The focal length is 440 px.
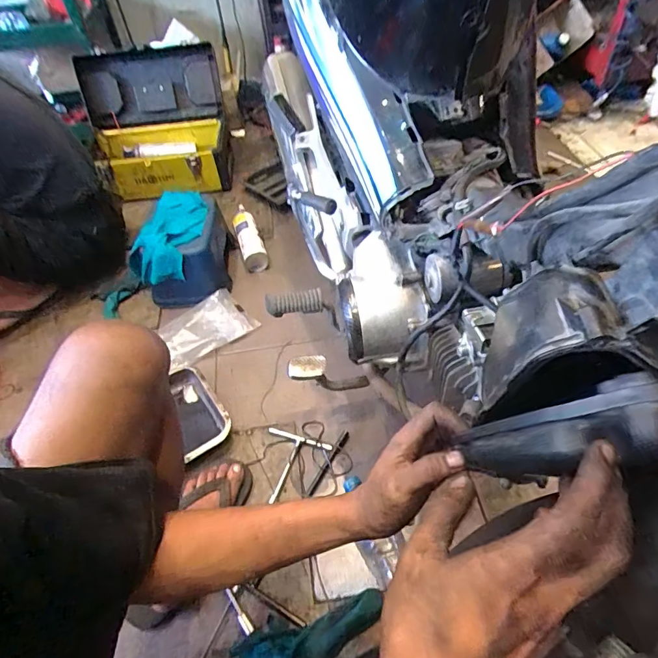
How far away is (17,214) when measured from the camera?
43.76 inches

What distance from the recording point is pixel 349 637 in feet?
2.16

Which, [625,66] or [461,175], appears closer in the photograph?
[461,175]

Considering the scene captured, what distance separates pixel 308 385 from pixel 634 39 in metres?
1.69

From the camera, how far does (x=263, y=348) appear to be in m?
1.08

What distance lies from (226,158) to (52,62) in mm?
1163

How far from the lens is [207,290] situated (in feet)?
3.79

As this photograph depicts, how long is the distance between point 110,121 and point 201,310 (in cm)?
120.5

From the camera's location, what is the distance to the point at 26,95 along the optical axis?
45.58 inches

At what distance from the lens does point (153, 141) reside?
5.528ft

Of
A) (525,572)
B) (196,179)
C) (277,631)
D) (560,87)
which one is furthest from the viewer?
(560,87)

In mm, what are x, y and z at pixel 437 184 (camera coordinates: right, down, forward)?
(133, -177, 543)

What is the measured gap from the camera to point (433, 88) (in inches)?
21.24

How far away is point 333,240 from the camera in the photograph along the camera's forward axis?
2.965 ft

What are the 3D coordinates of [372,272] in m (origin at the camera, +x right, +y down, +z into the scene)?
(0.063, -0.081, 0.641)

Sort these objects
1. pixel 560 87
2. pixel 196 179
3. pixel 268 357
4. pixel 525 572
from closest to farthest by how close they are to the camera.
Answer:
1. pixel 525 572
2. pixel 268 357
3. pixel 196 179
4. pixel 560 87

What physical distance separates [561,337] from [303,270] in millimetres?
1000

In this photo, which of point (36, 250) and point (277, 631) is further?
point (36, 250)

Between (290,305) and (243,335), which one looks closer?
(290,305)

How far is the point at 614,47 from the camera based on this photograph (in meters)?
1.58

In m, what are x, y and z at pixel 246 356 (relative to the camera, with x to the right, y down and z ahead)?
(-0.199, 0.066, 1.062)

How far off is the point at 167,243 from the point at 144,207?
0.47m

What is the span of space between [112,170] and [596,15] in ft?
6.18
